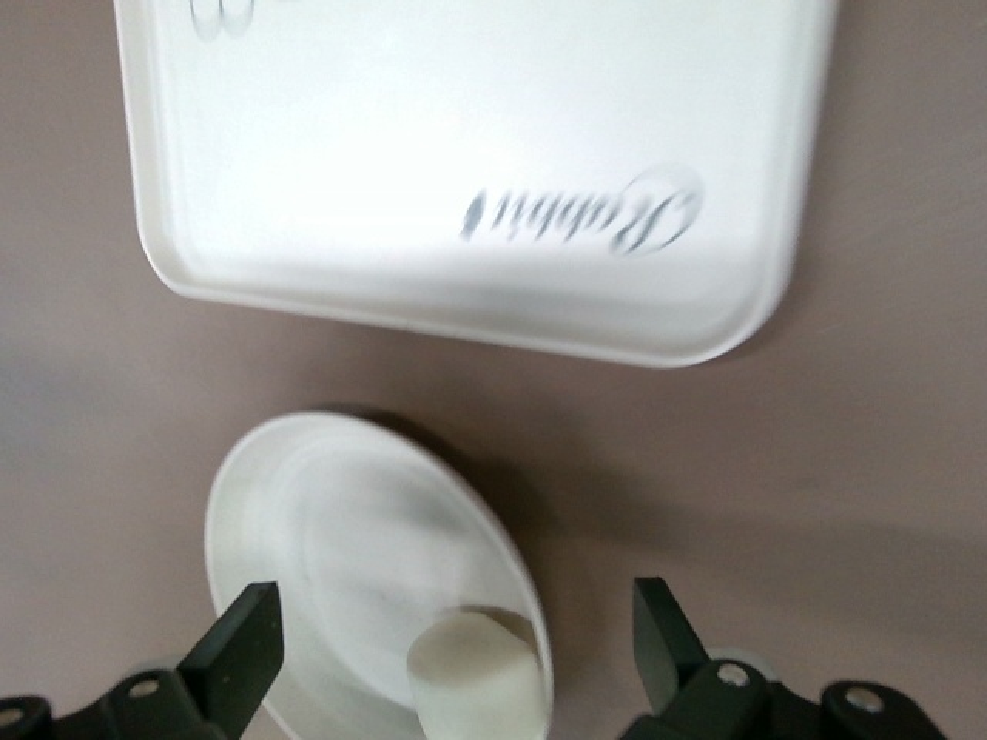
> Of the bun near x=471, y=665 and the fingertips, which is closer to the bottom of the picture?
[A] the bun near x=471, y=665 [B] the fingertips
A
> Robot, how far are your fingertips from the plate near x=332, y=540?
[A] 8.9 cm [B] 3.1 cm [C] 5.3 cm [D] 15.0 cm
D
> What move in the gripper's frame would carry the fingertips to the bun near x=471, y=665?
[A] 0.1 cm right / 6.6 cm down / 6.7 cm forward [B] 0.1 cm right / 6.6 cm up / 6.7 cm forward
A
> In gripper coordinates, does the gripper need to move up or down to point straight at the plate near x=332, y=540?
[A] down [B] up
A
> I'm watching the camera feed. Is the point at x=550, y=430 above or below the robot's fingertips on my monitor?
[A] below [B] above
B
